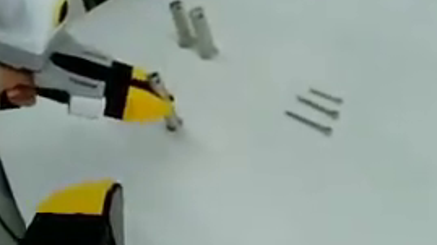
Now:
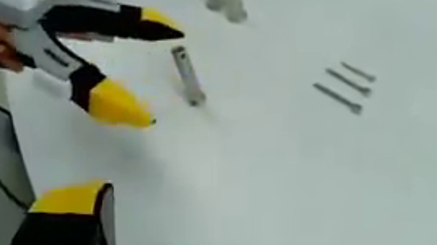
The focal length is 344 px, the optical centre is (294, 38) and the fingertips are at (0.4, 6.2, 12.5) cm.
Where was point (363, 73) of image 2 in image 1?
[331, 97]
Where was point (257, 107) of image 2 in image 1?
[234, 137]
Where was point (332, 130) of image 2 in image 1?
[305, 154]
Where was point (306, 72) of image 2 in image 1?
[277, 100]
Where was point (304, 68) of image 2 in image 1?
[276, 97]
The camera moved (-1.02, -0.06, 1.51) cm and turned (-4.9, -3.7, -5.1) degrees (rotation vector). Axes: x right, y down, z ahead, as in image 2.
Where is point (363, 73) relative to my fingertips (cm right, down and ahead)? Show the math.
In image 1: (331, 97)
Lens distortion: too large to triangulate
Estimated depth ≈ 33.1 cm
Right of the camera = (x − centre x) × depth ÷ focal length = (363 − 294) × 33.1 ÷ 344 = 6.6 cm
Down from the camera = (y − centre y) × depth ÷ focal length = (73 − 38) × 33.1 ÷ 344 = 3.4 cm
Offset = (right, down, depth) − fingertips = (6.6, 3.4, 33.1) − (0.4, 6.2, 12.5) = (6.2, -2.8, 20.6) cm
Would the fingertips close on that exact spot? no
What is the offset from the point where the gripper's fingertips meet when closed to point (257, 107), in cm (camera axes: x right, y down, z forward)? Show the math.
In image 1: (234, 137)
Lens distortion: small
Without the rotation = (234, 137) rotated by (4.9, 3.7, 5.1) degrees = (251, 101)
Disparity in x = 251 − 257 = -6 px, too small to triangulate
Estimated depth ≈ 30.9 cm
Right of the camera ≈ -3.4 cm
Down from the camera ≈ 6.4 cm
Offset = (right, down, depth) − fingertips = (-3.4, 6.4, 30.9) − (0.4, 6.2, 12.5) = (-3.8, 0.2, 18.4) cm
Would the fingertips close on that exact spot? no
